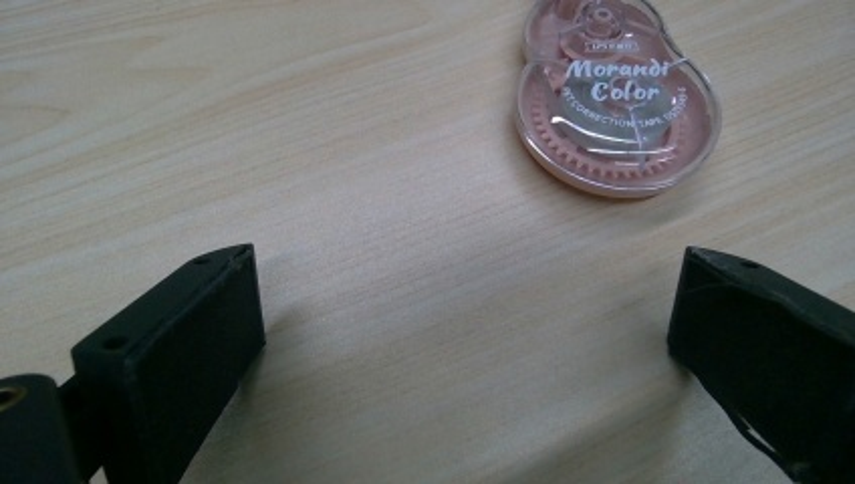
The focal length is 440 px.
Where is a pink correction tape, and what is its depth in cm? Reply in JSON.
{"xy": [618, 122], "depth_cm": 10.8}
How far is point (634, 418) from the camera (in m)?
0.092
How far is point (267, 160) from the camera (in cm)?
12.2
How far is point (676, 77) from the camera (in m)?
0.114
